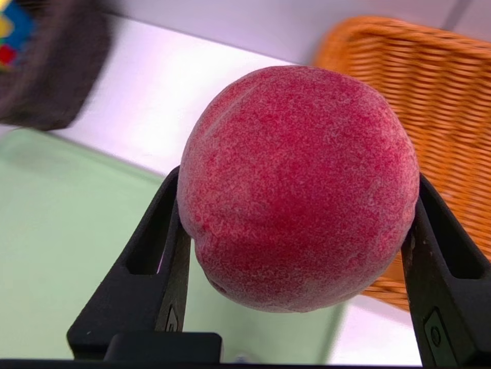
Input: Camera distance of the red peach? Tell me briefly.
Output: The camera is 7.5 cm from the red peach.
Input: How wide is the red peach where the fingers would close on it? Tell me briefly.
Output: It measures about 6.4 cm.
